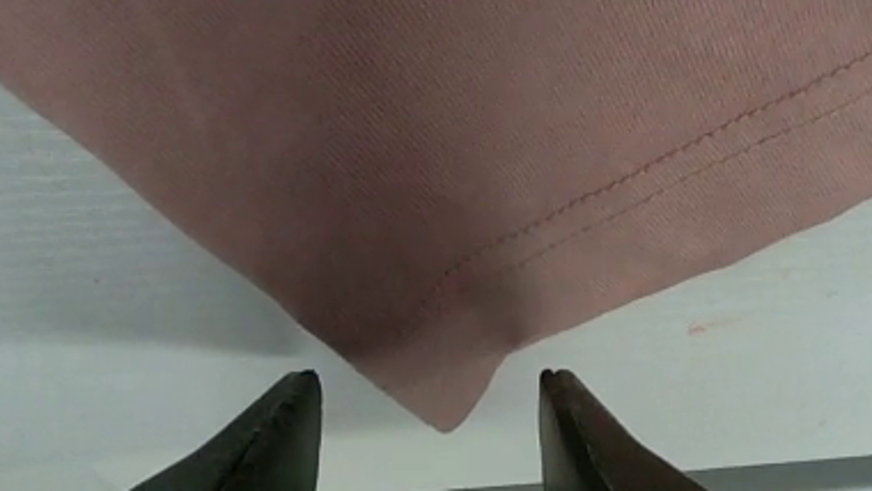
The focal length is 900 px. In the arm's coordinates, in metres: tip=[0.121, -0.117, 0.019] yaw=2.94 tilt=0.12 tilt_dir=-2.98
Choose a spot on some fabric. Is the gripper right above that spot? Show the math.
Fabric: pixel (489, 1)
Spot straight below the gripper: (428, 352)
Offset right in the picture: about 0.009 m
Offset up in the picture: about 0.065 m
Picture right, in the arm's axes = (cos(yaw), sin(yaw)) = (cos(2.94), sin(2.94)) = (-0.980, 0.200)
Picture up, in the arm's axes = (-sin(yaw), cos(yaw)) = (-0.200, -0.980)
Move = offset right * picture right + offset up * picture up = 0.009 * (-0.980, 0.200) + 0.065 * (-0.200, -0.980) = (-0.022, -0.062) m
Goal = tip + move = (0.121, -0.117) + (-0.022, -0.062) = (0.099, -0.179) m
Length of the move = sqrt((-0.022)^2 + (-0.062)^2) = 0.066 m
Lined up (within 0.02 m)? 0.066 >= 0.02, so no
